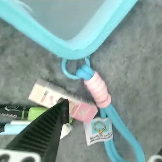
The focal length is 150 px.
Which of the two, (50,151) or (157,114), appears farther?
(157,114)

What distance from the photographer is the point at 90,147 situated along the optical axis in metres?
0.181

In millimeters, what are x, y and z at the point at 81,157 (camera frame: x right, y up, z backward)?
(0, -91, -184)

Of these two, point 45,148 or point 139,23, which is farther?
point 139,23

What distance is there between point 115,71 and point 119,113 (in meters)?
0.048

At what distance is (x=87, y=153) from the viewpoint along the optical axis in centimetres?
18.3

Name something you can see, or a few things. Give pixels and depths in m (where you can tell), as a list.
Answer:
- pouch corner through pink beads (97, 87): 0.142 m
- ring (70, 69)
- blue cord (126, 131)
- small white tag (98, 129): 0.168 m

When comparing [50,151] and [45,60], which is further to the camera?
[45,60]

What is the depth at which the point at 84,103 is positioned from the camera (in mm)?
146

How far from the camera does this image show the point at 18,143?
81 mm

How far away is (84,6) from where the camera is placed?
12.8cm

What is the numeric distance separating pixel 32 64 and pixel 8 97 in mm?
40

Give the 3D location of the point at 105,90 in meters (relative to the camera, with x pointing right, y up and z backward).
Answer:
(0.023, -0.009, -0.146)

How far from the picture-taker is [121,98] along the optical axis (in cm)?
16.1

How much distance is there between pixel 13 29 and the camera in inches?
4.85

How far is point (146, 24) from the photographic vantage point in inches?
5.52

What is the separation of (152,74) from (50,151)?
0.124 meters

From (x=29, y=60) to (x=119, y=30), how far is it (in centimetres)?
8.4
